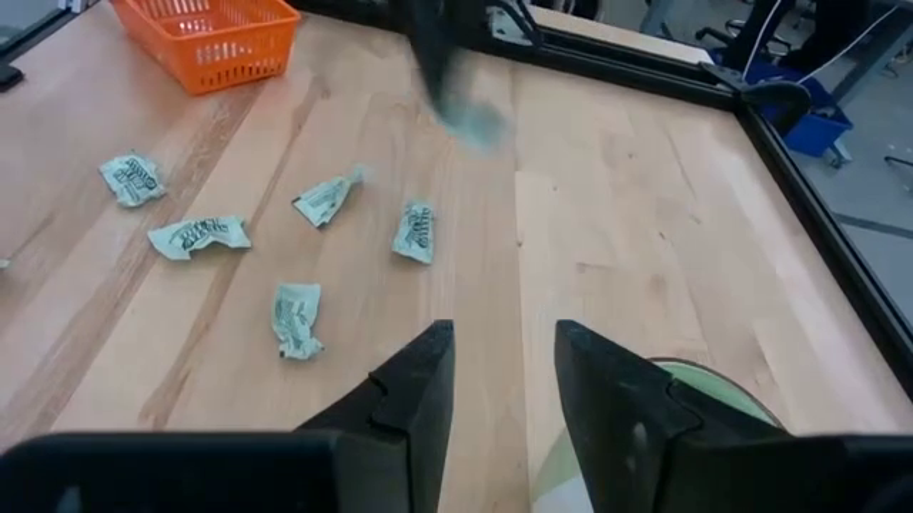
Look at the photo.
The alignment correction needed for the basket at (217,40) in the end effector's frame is 0.203 metres left and 0.092 metres up.
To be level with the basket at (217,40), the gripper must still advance 0.302 metres.
